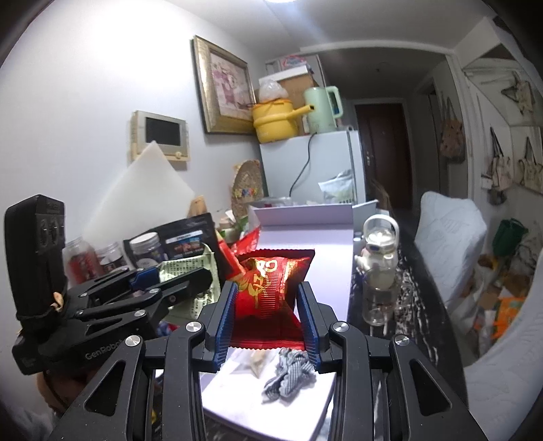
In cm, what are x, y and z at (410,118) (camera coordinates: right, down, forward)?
(244.2, -193.6, 256.7)

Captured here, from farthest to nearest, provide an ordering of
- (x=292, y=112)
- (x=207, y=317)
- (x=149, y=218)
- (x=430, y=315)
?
1. (x=292, y=112)
2. (x=149, y=218)
3. (x=430, y=315)
4. (x=207, y=317)

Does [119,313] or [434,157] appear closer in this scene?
[119,313]

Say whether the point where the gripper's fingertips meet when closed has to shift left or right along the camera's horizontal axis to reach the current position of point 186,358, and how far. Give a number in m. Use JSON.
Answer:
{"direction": "left", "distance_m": 0.029}

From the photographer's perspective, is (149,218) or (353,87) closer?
(149,218)

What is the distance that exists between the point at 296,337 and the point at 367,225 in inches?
17.81

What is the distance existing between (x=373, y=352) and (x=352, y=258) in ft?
1.157

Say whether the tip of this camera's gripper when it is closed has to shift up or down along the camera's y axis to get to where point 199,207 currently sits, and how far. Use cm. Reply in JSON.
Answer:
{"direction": "up", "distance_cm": 9.1}

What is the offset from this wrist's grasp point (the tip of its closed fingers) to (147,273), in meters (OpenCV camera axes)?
(-0.106, 0.001, 0.030)

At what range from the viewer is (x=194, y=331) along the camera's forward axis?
7.2 cm

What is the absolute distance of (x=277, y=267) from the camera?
0.114 m

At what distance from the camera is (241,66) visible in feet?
3.000

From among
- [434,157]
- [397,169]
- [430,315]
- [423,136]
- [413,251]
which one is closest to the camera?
[430,315]

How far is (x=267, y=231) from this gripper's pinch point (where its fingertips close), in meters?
0.380

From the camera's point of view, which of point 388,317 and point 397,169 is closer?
point 388,317

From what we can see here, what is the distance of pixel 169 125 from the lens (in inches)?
22.23

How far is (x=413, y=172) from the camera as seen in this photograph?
9.658ft

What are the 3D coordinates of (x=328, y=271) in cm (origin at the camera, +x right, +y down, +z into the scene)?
(12.0, 8.0, 39.7)

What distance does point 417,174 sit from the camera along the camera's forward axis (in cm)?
285.0

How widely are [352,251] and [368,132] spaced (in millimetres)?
3629

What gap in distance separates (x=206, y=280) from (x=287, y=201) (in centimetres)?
51.1

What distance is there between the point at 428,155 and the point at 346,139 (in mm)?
2619

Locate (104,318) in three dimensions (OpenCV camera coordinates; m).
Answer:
(-0.094, 0.050, 0.085)

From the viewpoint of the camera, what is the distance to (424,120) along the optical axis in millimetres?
2142

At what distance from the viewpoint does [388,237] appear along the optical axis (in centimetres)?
44.2

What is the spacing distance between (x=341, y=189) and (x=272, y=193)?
0.502m

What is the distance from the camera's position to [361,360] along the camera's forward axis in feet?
0.180
